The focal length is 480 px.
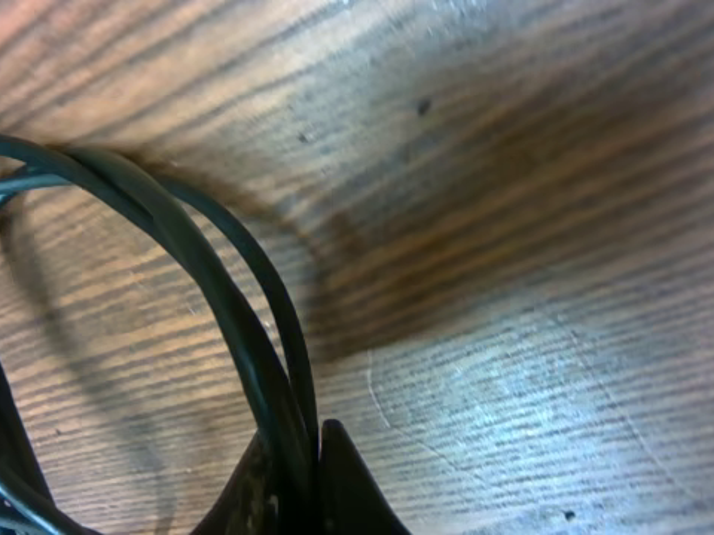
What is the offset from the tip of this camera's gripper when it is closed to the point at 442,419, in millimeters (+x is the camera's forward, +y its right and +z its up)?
(19, 28, -1)

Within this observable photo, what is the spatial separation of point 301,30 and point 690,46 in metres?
0.064

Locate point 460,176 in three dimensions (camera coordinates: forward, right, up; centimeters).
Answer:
(9.3, 1.9, 1.7)

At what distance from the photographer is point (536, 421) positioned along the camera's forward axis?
0.108m

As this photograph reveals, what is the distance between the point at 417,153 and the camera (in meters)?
0.094

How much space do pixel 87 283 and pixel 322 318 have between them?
6.5cm

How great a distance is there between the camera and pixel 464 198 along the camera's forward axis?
0.095 metres

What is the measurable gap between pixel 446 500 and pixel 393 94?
96 millimetres

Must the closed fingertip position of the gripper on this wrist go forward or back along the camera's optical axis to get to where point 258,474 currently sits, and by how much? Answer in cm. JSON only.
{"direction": "back", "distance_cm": 2.7}

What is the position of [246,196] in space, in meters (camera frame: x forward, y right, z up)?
(0.104, -0.024, 0.015)

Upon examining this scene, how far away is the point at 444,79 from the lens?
88 millimetres

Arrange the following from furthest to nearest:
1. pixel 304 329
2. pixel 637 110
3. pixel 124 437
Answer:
pixel 124 437
pixel 304 329
pixel 637 110

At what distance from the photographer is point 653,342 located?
97 mm

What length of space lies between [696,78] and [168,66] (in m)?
0.095

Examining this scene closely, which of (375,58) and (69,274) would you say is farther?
(69,274)

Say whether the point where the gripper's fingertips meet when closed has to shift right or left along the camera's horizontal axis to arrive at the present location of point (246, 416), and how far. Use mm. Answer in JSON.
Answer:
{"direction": "left", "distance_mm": 21}

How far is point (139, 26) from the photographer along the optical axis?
0.313 feet

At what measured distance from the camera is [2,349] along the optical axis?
140 mm

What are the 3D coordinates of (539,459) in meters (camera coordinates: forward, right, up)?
(0.112, 0.040, -0.043)

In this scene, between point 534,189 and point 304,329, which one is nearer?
point 534,189

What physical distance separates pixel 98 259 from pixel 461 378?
0.094m

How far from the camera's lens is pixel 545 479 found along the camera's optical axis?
4.46 inches

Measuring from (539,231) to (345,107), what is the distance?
4.4 centimetres

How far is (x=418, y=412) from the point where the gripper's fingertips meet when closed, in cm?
3.0

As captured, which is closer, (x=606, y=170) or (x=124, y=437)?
(x=606, y=170)

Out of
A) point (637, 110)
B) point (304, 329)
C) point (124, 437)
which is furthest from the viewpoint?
point (124, 437)

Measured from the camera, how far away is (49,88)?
10.5 cm
